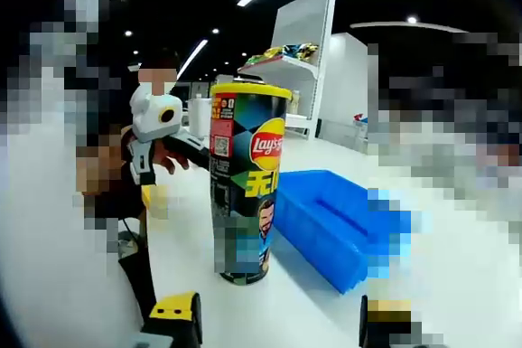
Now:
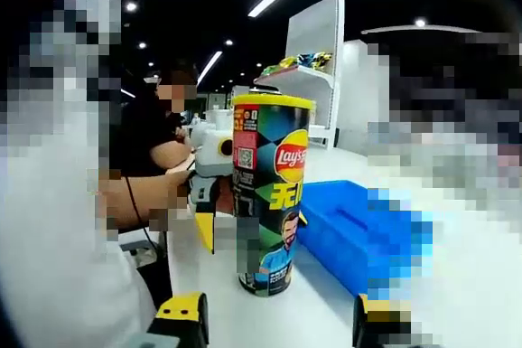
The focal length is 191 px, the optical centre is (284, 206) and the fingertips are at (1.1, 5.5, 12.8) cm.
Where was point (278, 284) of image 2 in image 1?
[256, 272]
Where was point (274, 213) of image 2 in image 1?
[250, 201]
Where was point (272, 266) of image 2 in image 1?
[249, 254]
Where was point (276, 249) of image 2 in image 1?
[253, 238]
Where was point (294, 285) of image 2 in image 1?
[272, 273]
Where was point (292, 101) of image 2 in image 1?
[270, 90]
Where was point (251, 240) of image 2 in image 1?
[228, 229]
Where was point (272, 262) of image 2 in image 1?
[249, 250]
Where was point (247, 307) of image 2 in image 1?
[226, 296]
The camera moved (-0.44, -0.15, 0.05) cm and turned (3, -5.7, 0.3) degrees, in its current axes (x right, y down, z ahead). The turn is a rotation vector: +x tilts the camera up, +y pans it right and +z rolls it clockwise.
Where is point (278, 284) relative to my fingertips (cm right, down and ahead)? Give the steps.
Same point in image 1: (256, 272)
Lens distortion: small
Corrected for the turn = (256, 272) rotated by (-3, 5.7, -0.3) degrees = (275, 283)
Parallax in x = 275 - 278 = -3 px, too small to triangulate
Depth by eye: about 20.1 cm
Right of the camera: about -0.6 cm
Down from the camera: about 8.7 cm
From the fingertips = (right, down, depth) - fingertips = (-0.6, 8.7, 20.1) - (1.1, 5.5, 12.8) = (-1.7, 3.2, 7.3) cm
Between the fingers? no
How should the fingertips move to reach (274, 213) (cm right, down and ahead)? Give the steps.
Same point in image 1: (250, 201)
Lens distortion: small
Corrected for the turn = (250, 201) rotated by (-3, 5.7, -0.3) degrees = (269, 211)
Parallax in x = 269 - 274 = -5 px, too small to triangulate
Depth by eye: about 15.7 cm
Right of the camera = (x - centre x) * depth / focal length = (274 - 284) * 15.7 / 191 = -0.8 cm
Down from the camera = (y - centre y) * depth / focal length = (213 - 206) * 15.7 / 191 = 0.6 cm
From the fingertips = (right, down, depth) - fingertips = (-0.8, 0.6, 15.7) - (1.1, 5.5, 12.8) = (-1.9, -4.9, 2.9) cm
Between the fingers? no
